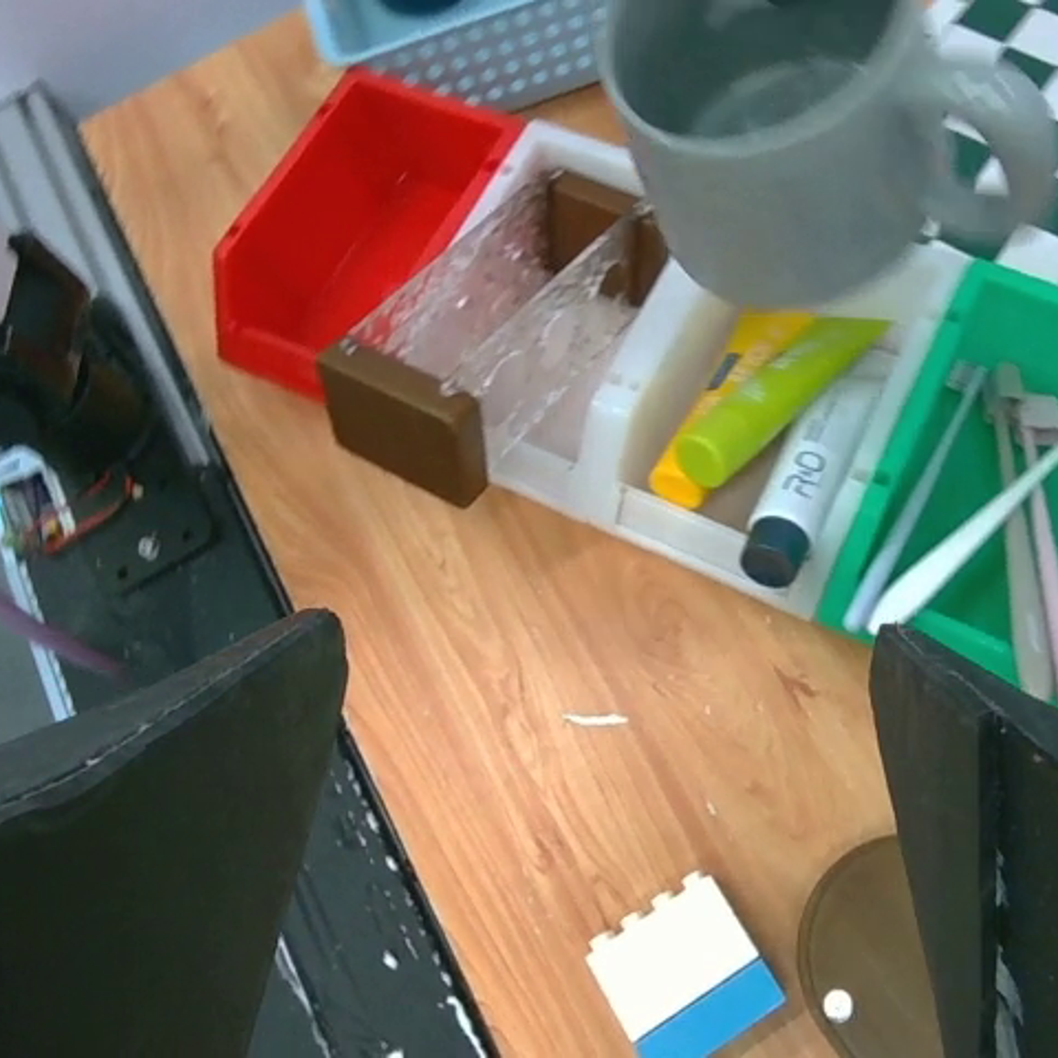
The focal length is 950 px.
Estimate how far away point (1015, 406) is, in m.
0.476
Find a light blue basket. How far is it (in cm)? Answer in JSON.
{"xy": [497, 54], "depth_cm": 56.4}
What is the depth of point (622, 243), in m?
0.485
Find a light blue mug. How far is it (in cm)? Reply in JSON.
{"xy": [763, 100], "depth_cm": 31.8}
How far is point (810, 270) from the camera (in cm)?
29.8
